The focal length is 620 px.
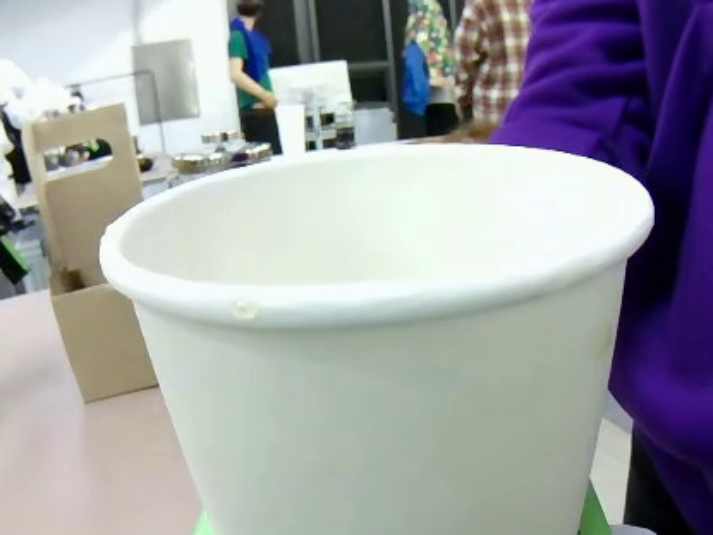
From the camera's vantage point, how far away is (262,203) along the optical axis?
0.431 ft

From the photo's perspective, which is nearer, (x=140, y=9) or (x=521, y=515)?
(x=521, y=515)

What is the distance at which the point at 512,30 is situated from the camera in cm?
223.9

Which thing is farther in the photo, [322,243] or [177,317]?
[322,243]

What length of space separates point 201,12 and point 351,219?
633.7cm

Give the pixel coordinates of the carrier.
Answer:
[98,291]

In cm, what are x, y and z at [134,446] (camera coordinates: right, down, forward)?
(-15.0, 11.8, 39.1)

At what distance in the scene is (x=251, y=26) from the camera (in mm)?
4034

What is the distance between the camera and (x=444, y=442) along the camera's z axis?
69mm

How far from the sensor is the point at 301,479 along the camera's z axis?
0.073 metres

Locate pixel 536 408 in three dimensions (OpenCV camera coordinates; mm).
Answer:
(22, 17, 71)

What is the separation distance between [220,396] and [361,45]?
21.820ft

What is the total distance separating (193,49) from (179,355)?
6322 millimetres

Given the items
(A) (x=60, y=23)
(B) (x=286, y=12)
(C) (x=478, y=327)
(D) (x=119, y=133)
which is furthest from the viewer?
(B) (x=286, y=12)

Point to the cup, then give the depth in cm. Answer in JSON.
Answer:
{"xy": [382, 413], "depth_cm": 6.6}

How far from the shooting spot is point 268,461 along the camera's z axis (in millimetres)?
73

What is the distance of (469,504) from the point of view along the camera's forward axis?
2.91 inches

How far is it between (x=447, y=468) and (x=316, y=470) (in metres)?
0.016

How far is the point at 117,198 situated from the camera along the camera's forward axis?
20.32 inches
